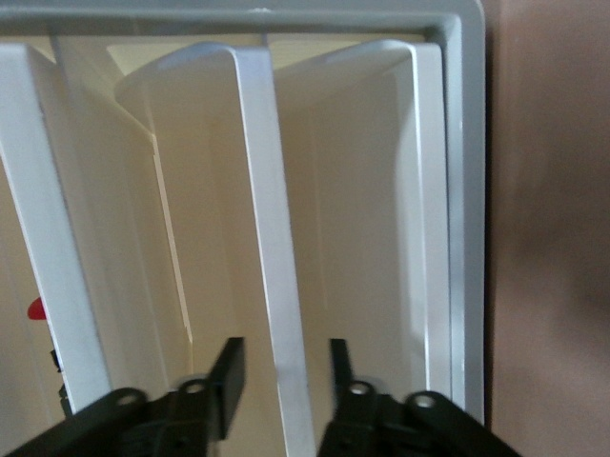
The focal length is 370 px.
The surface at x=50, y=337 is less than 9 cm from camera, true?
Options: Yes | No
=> No
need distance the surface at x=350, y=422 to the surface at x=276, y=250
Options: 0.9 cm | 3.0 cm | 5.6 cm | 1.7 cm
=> 5.6 cm
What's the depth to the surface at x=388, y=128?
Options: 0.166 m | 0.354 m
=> 0.166 m
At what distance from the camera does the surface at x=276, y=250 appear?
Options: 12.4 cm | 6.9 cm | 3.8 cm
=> 12.4 cm
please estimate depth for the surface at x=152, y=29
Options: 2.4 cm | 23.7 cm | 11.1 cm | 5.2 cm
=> 11.1 cm
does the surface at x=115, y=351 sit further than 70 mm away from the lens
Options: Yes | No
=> Yes
